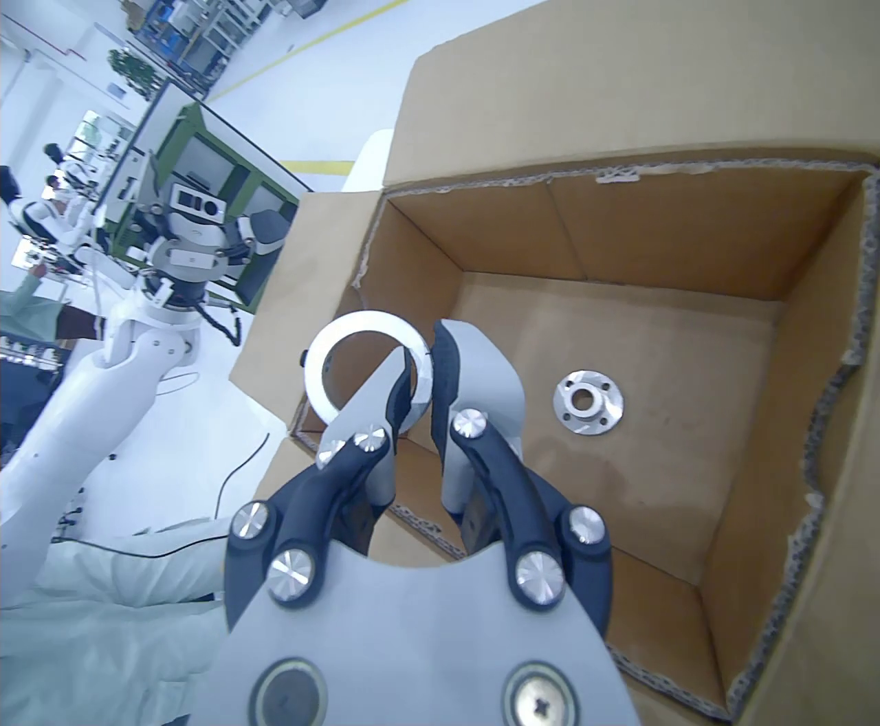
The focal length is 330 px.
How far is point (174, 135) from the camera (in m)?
1.29
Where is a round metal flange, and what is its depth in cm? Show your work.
Location: (588, 401)
Edge pixels: (553, 402), (623, 402)
Size in pixels = 623 − 553 = 70 px
Actual size ≈ 5.9 cm
Depth = focal length × actual size / size in pixels = 330 × 5.9 / 70 = 27.8 cm
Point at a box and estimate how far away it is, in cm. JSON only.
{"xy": [646, 192], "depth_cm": 17.9}
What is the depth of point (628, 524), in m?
0.25
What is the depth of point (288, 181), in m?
1.85
